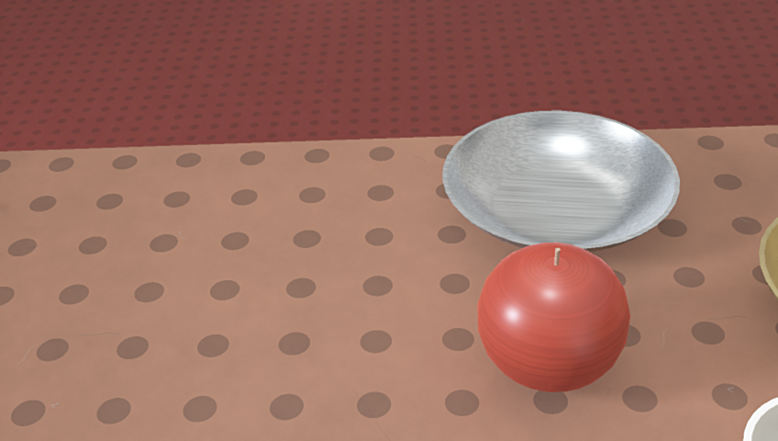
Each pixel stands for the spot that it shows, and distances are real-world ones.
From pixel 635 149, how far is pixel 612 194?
0.039 m

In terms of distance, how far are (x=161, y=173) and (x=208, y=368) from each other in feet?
0.696

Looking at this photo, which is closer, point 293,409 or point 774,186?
point 293,409

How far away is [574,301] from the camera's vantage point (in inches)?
19.92

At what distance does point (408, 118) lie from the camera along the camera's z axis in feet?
6.519

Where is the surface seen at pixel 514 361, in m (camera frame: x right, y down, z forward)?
(0.066, 0.075, 0.519)

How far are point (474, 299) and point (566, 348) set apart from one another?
117 millimetres

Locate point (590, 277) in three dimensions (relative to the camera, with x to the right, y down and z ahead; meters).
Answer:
(0.106, 0.030, 0.515)

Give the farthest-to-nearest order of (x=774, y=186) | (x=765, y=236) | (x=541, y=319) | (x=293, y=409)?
(x=774, y=186) > (x=765, y=236) > (x=293, y=409) > (x=541, y=319)

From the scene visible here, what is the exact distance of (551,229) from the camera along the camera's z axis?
658mm

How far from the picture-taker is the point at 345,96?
2.066 meters

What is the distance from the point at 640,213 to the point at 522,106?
4.501 feet

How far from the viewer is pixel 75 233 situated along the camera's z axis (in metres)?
0.686

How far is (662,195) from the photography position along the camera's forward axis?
2.146 feet

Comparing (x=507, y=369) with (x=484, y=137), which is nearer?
(x=507, y=369)

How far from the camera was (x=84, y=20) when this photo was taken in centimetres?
240.5

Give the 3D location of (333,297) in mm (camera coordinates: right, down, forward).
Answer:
(-35, 49, 622)

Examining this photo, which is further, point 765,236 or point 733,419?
point 765,236

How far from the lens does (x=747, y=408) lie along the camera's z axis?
0.536 metres

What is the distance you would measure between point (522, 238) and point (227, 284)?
19.7 centimetres

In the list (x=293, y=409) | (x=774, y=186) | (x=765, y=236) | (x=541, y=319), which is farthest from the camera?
(x=774, y=186)

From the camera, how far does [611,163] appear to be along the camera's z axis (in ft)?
2.306

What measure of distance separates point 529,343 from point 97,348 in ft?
0.874
